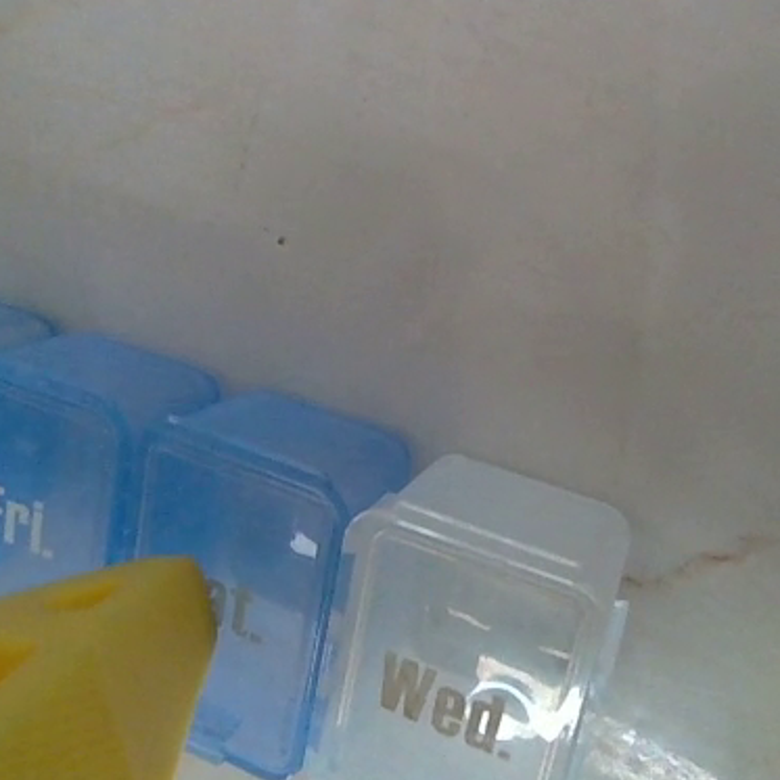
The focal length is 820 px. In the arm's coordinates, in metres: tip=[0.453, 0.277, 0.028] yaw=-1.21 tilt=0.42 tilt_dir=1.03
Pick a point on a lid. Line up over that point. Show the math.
Lid: pixel (256, 482)
Where the gripper would land: (503, 597)
Offset right in the picture ~ -0.026 m
Offset up in the picture ~ 0.014 m
Picture right, in the arm's axes = (cos(yaw), sin(yaw)) = (cos(-1.21), sin(-1.21)) = (0.353, -0.936)
Picture up, in the arm's axes = (-sin(yaw), cos(yaw)) = (0.936, 0.353)
Move = offset right * picture right + offset up * picture up = -0.026 * (0.353, -0.936) + 0.014 * (0.936, 0.353) = (0.004, 0.029) m
Target = tip + move = (0.453, 0.277) + (0.004, 0.029) = (0.457, 0.306) m
Length of the move = sqrt(0.004**2 + 0.029**2) = 0.029 m
Lined up before the move (within 0.02 m)? 0.029 >= 0.02, so no
